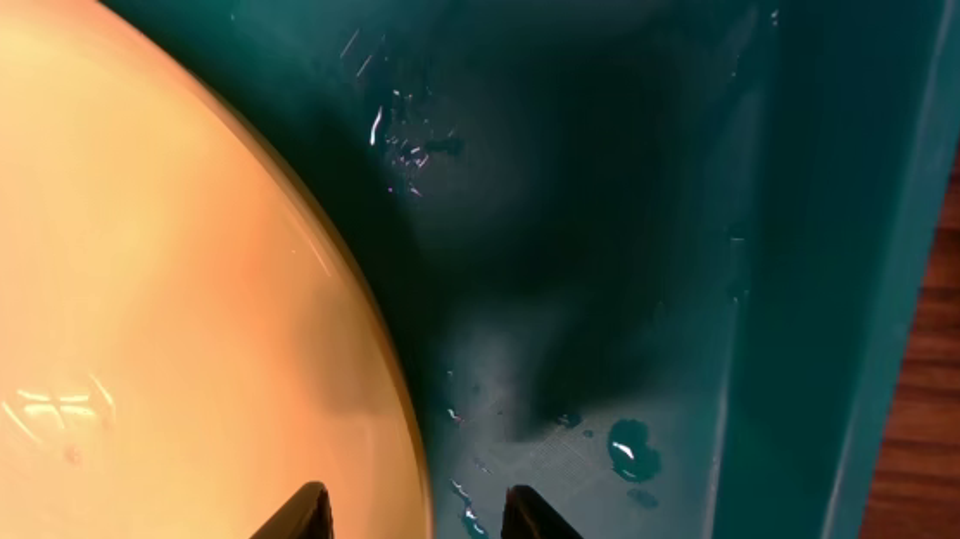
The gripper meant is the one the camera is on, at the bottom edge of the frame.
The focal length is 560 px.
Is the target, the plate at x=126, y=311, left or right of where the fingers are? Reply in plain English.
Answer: In this image, the plate at x=126, y=311 sits on the gripper's left.
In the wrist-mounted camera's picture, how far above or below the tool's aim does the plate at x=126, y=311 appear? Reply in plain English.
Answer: In the tool frame, the up-or-down offset from the tool line to the plate at x=126, y=311 is 2.3 cm up.
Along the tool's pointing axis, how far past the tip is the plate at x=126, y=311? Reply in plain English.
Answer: In the pointing direction, the distance still to close between the jaws and the plate at x=126, y=311 is 3.2 cm.
